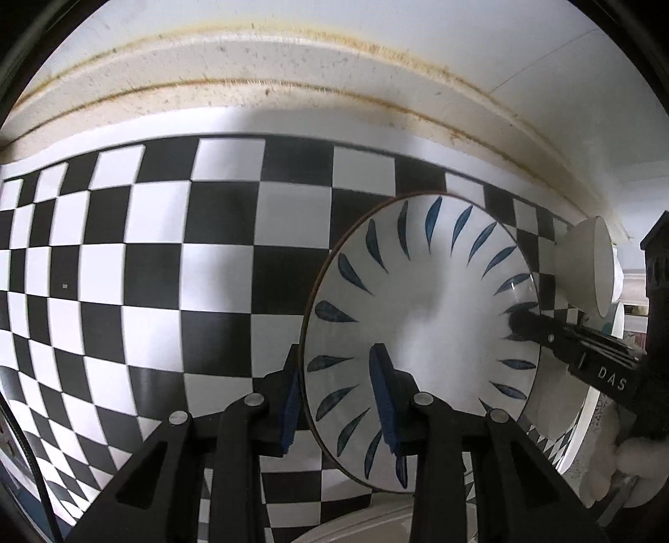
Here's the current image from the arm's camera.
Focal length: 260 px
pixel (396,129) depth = 16.7 cm
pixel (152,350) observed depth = 12.5 cm
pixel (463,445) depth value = 6.2 cm
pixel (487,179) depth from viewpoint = 19.1 cm
